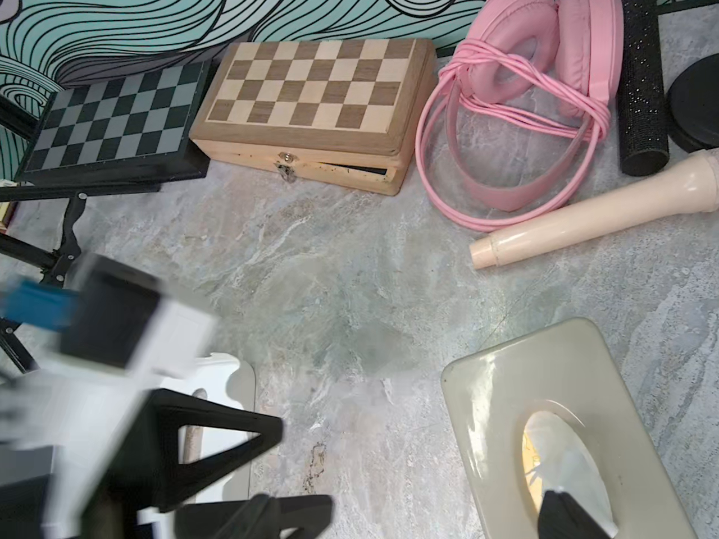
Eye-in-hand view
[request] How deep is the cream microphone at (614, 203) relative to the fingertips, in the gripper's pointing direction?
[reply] 0.270 m
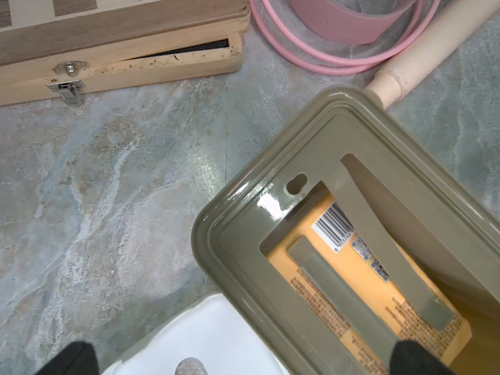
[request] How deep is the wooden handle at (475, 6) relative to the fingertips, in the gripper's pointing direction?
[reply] 0.240 m
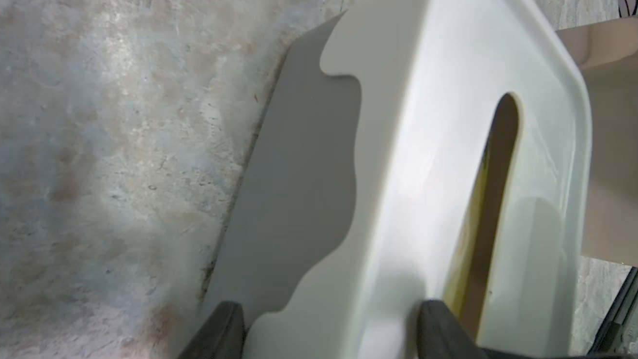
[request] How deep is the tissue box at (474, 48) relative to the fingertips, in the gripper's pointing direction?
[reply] 0.041 m
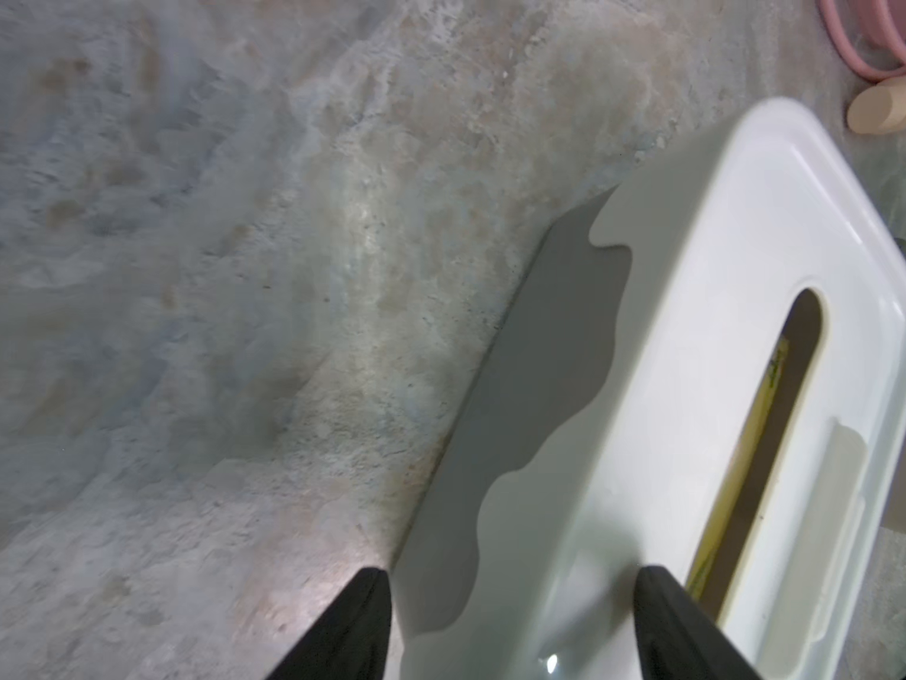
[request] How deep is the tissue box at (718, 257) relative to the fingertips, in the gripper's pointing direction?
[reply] 0.041 m
